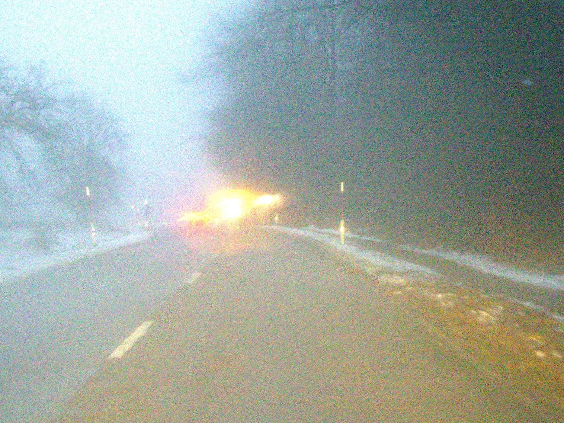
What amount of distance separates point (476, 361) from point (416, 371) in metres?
1.24

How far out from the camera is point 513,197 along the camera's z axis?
35.0 meters

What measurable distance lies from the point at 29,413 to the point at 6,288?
47.0ft

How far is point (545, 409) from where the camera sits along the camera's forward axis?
9972mm

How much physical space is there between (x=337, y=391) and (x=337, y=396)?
0.13m

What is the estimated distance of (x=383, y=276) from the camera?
27.7m

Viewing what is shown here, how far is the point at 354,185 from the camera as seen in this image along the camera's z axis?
46.2 m

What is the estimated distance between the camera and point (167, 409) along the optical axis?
9583 millimetres

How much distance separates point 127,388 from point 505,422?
3242 millimetres

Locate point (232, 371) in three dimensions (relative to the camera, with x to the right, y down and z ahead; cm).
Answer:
(-45, 146, 1169)

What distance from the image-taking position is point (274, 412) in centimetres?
959

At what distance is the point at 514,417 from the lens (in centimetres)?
947

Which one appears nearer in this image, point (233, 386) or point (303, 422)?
point (303, 422)

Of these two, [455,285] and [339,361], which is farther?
[455,285]

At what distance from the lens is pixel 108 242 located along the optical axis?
45.6 m

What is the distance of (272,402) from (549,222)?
2402 centimetres

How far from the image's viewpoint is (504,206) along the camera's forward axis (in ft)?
116

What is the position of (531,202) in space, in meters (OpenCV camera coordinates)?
(6.74, -0.25, 34.47)

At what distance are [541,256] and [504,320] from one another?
1616 cm

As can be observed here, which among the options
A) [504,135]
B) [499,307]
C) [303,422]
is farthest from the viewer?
[504,135]

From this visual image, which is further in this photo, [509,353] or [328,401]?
[509,353]

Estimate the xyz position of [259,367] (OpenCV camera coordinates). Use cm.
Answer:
(-22, 148, 1218)

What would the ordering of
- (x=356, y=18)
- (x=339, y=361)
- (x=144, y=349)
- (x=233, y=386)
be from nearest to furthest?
(x=233, y=386), (x=339, y=361), (x=144, y=349), (x=356, y=18)
